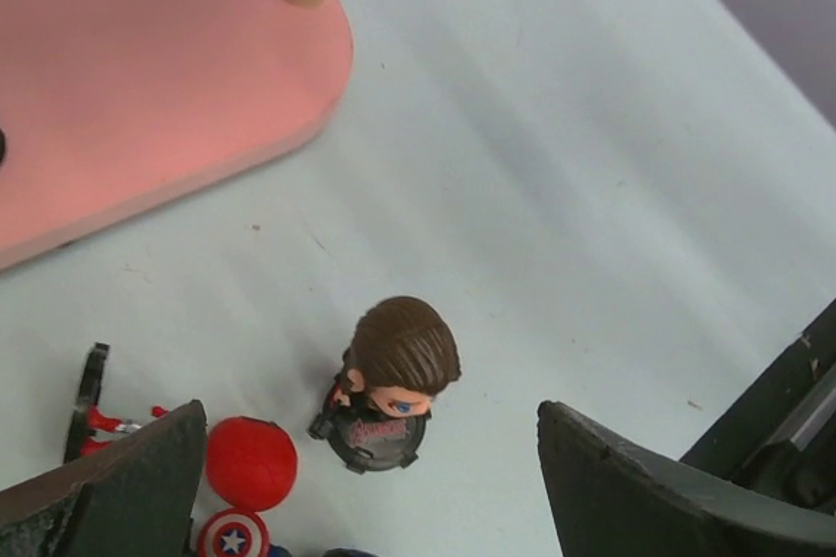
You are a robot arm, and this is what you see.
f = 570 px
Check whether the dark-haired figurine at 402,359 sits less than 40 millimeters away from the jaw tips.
no
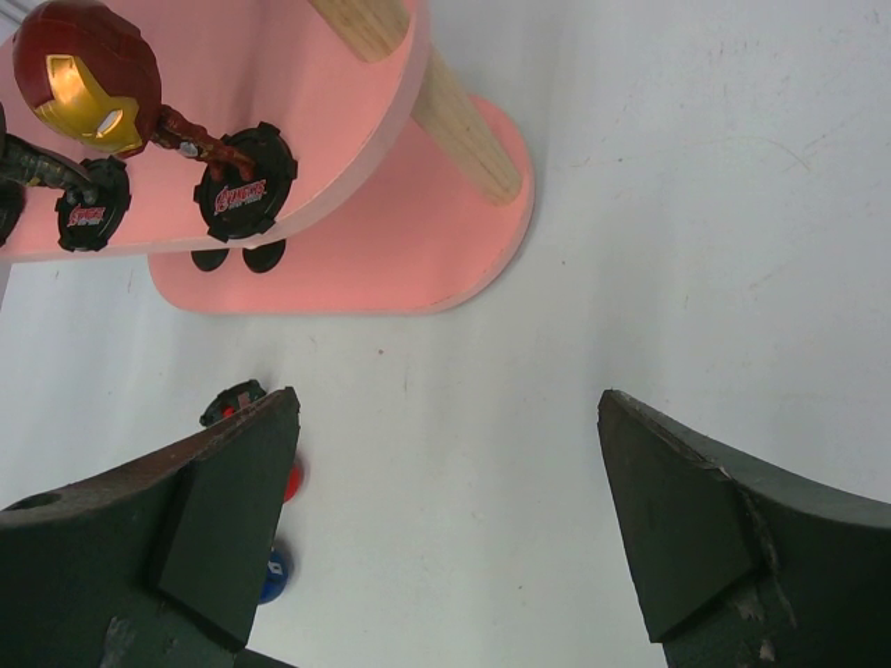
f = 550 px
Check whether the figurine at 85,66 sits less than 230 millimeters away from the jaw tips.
yes
